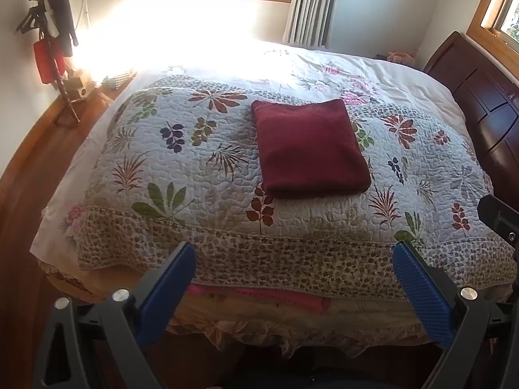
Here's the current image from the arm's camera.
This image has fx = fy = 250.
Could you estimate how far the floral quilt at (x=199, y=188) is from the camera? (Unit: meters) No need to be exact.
I'd say 0.52 m.
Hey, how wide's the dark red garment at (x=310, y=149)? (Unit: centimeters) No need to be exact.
23 cm wide.
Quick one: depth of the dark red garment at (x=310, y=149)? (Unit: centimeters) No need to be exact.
The dark red garment at (x=310, y=149) sits about 52 cm away.
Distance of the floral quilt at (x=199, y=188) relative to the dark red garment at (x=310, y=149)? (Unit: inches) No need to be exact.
Close to 10 in.
